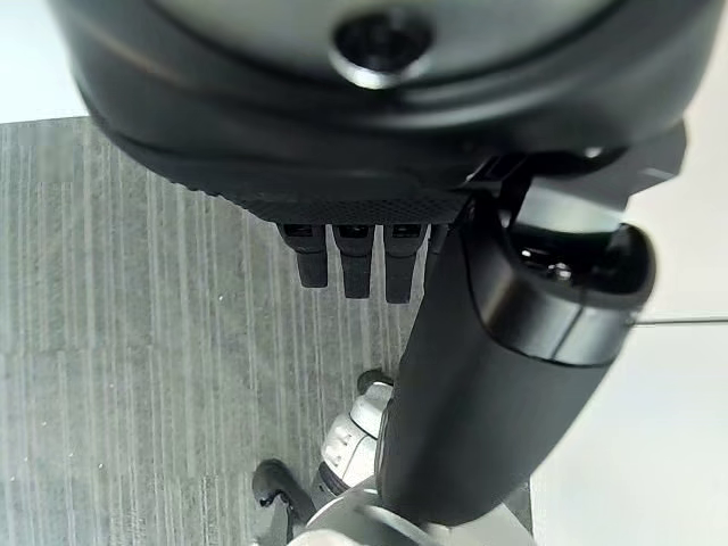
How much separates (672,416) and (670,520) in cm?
9.4

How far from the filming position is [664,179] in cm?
5.5

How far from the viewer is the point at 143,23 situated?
0.041 m

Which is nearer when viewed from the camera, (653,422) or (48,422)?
(653,422)

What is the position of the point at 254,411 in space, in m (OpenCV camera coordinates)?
(-0.210, 0.205, 0.573)

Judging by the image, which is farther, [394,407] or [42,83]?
[42,83]

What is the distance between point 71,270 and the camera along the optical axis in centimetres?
56.6

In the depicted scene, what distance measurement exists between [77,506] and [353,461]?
1.928 feet

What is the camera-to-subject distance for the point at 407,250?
13.7 cm

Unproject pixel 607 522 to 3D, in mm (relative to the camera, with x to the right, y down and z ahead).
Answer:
(250, 258, 378)

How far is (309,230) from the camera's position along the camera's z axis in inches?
4.90

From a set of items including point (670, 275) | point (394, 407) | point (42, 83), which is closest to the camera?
point (394, 407)

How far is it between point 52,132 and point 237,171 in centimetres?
77.5

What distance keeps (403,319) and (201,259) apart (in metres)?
0.351

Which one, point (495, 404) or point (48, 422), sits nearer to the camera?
point (495, 404)

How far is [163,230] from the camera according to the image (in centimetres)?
57.4

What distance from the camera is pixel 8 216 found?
0.562 metres

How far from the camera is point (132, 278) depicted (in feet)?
1.871

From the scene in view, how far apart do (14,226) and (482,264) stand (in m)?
0.810

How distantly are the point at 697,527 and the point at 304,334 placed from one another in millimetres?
503

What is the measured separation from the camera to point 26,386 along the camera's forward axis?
55.8cm

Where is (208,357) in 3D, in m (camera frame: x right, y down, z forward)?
(-0.286, 0.116, 0.572)

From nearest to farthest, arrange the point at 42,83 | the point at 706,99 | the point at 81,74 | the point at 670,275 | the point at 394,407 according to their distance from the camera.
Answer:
1. the point at 81,74
2. the point at 394,407
3. the point at 706,99
4. the point at 670,275
5. the point at 42,83
